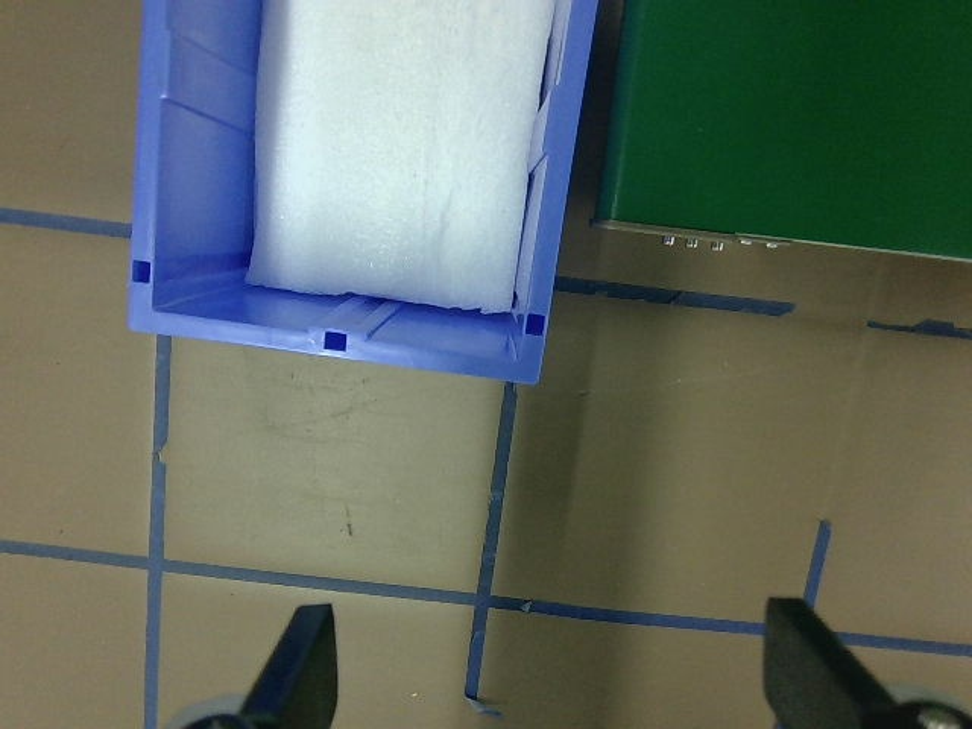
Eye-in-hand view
**Question:** how much further forward from the jaw tips to the blue plastic bin at (201,44)
**Answer:** roughly 206 millimeters

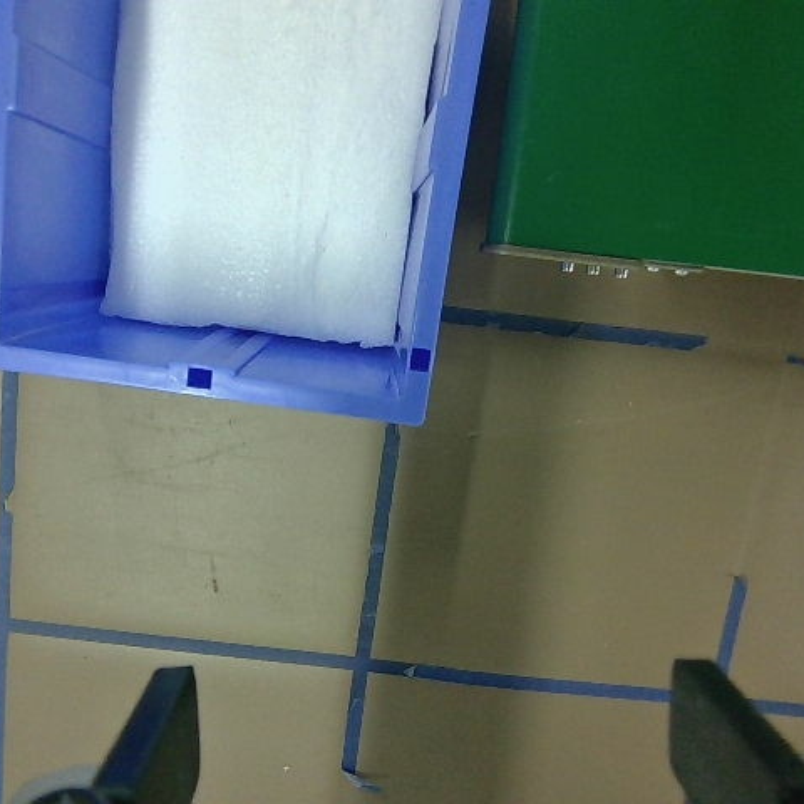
**Question:** how much further forward from the jaw tips to the blue plastic bin at (46,168)
**Answer:** roughly 212 millimeters

